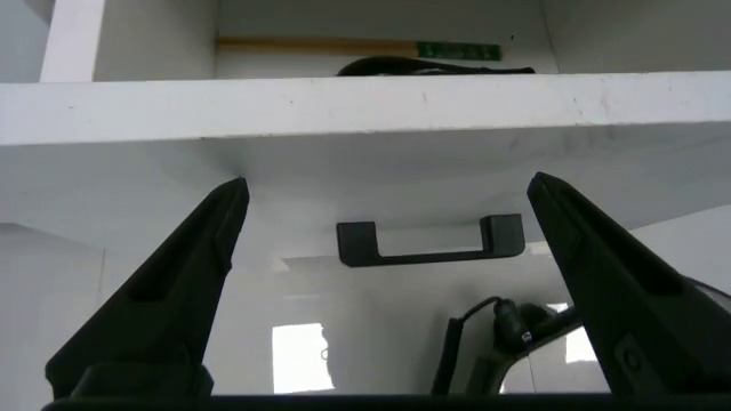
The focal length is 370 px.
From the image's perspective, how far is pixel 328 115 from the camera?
0.373ft
